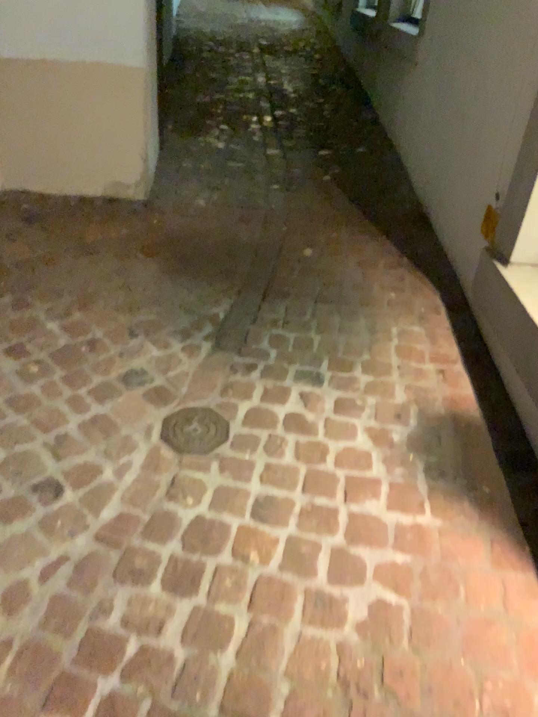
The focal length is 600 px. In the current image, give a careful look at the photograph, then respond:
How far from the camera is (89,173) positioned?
2719 millimetres

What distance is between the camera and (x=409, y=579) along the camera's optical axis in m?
1.35

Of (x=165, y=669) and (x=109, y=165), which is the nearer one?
(x=165, y=669)

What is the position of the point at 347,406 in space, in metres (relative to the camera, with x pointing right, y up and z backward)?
(0.24, -0.17, -1.83)

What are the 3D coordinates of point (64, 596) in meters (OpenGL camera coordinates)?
(-0.43, -0.52, -1.27)

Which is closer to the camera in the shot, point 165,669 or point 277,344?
point 165,669

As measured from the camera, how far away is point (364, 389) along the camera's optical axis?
1.89 m

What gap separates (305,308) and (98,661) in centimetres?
143

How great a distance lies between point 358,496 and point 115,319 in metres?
1.05

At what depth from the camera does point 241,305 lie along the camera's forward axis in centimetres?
227

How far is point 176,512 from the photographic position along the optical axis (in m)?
1.47

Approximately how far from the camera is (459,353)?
6.82ft

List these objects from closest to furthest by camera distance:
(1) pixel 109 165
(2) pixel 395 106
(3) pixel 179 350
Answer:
1. (3) pixel 179 350
2. (1) pixel 109 165
3. (2) pixel 395 106

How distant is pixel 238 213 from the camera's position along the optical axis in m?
2.94

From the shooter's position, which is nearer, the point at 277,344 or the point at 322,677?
the point at 322,677

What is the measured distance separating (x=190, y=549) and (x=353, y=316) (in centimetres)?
115

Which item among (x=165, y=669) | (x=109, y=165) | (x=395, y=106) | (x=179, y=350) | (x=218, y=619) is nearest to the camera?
(x=165, y=669)

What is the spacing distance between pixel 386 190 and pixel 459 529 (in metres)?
2.26

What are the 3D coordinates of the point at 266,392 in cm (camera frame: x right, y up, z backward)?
(-1, -13, -187)

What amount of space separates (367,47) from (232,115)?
47.3 inches

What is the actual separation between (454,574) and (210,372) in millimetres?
939

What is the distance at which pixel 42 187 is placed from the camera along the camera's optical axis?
2701mm

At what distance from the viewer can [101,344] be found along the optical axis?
6.43 feet
